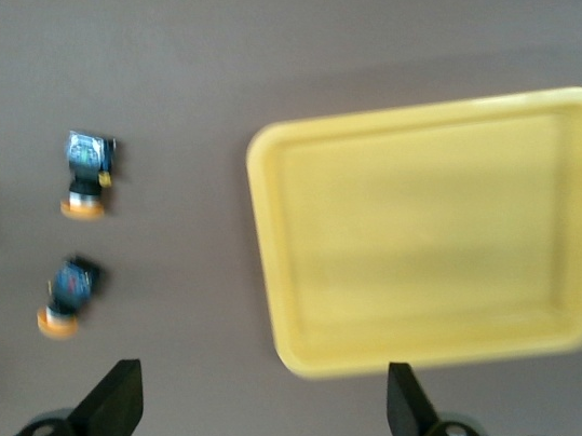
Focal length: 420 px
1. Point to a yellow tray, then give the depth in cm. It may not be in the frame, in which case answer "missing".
<435, 229>, 42.7 centimeters
